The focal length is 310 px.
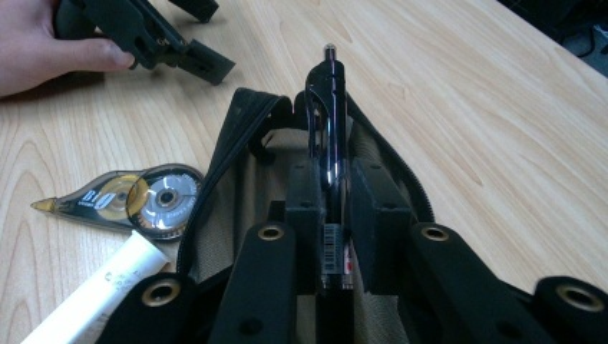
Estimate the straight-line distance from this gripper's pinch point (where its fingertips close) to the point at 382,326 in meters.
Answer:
0.09

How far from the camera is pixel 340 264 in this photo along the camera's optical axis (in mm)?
93

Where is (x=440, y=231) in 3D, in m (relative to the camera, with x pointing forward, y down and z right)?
(0.073, 0.014, 0.032)

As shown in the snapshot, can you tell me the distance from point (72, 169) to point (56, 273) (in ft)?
0.24

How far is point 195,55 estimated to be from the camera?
22.6 cm

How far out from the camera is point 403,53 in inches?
11.64

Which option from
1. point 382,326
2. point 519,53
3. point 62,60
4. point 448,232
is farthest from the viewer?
point 519,53

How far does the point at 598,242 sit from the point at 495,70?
16.5 centimetres

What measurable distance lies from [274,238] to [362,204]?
0.094ft

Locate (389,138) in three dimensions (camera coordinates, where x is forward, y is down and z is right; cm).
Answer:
(23.7, -2.5, 6.5)

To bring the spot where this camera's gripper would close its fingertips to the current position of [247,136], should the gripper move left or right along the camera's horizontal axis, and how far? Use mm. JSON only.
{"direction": "left", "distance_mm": 34}

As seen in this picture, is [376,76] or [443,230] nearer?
[443,230]

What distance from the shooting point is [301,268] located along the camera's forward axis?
8.0 centimetres

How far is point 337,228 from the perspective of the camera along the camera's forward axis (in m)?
0.10

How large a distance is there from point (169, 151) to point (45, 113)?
0.11 meters

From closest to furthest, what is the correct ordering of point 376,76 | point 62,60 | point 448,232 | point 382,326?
point 448,232 → point 382,326 → point 62,60 → point 376,76

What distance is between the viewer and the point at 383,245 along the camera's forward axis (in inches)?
3.01

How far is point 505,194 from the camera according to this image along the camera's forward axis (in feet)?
0.70

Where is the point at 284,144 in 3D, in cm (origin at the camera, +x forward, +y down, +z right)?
(22.2, -2.0, -1.3)

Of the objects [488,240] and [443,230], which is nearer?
[443,230]

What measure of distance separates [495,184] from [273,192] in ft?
0.51

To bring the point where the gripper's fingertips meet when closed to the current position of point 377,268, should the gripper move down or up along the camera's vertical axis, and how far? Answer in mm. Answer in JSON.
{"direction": "down", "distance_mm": 18}

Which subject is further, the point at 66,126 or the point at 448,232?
the point at 66,126

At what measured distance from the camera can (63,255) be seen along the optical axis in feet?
0.59

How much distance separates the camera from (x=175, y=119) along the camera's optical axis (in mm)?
240

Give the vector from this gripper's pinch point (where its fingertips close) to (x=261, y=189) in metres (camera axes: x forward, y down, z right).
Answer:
(0.091, 0.005, -0.036)

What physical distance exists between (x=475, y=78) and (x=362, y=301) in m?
0.23
